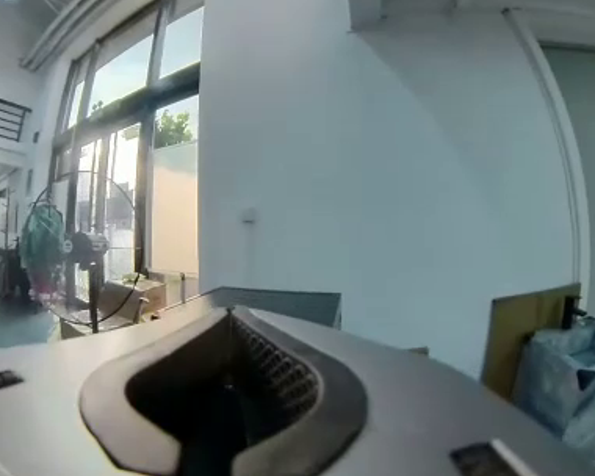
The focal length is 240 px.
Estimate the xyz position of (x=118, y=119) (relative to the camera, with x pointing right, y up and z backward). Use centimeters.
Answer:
(-218.7, 143.5, -213.2)

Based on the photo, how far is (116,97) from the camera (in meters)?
2.19

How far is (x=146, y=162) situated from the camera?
2.06m

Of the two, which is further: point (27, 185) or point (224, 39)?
point (27, 185)

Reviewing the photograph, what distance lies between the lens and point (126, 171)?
7.074 feet

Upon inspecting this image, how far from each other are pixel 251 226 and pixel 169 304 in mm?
1032

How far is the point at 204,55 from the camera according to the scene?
1461 millimetres

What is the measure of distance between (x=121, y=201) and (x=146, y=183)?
0.46 metres

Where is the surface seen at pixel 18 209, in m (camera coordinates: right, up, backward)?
(-5.194, 0.285, -2.519)

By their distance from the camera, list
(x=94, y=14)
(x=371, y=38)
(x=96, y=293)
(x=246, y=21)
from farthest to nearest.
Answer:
(x=94, y=14) > (x=246, y=21) > (x=371, y=38) > (x=96, y=293)

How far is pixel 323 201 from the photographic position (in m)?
1.34

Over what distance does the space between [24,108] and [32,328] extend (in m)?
4.76

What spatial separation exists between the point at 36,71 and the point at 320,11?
20.900 feet

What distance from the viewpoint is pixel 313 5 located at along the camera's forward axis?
48.82 inches

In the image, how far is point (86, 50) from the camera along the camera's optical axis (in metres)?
2.48

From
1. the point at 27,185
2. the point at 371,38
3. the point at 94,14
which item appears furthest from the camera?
the point at 27,185

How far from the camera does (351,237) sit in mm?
1315

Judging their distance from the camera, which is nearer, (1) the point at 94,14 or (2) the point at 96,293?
(2) the point at 96,293

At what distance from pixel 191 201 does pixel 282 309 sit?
4.957 feet

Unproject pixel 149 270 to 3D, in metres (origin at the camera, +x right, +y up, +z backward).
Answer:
(-1.457, -0.375, -2.092)

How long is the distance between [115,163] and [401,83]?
9.860ft

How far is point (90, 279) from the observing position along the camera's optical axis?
0.95 meters
